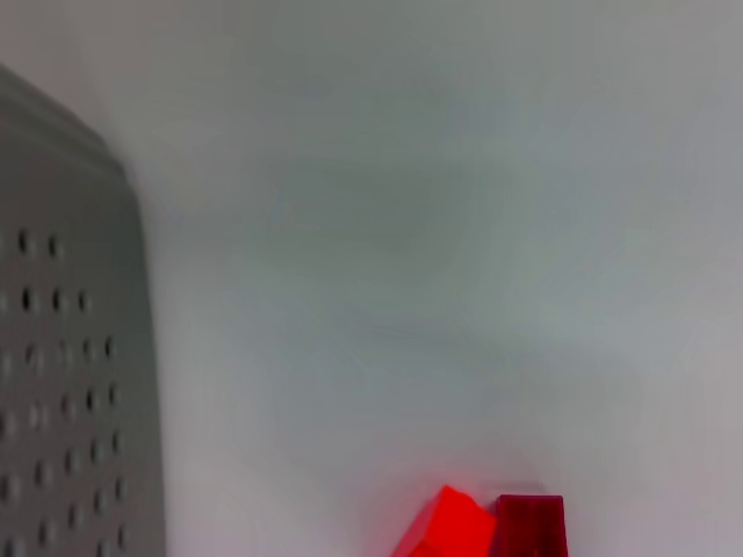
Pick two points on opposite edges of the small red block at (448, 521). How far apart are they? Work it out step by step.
Actual size ~ 2.1 cm
Opposite edges: (413, 521), (495, 521)
Size in pixels = 495 - 413 = 82 px
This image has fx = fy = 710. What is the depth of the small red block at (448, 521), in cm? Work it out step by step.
Depth = focal length * actual size / size in pixels = 710 * 2.1 / 82 = 18.2 cm
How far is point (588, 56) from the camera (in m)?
0.189
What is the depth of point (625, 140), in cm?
18.8
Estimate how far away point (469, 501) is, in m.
0.180
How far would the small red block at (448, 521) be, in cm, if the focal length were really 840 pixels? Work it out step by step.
Depth = focal length * actual size / size in pixels = 840 * 2.1 / 82 = 21.5 cm
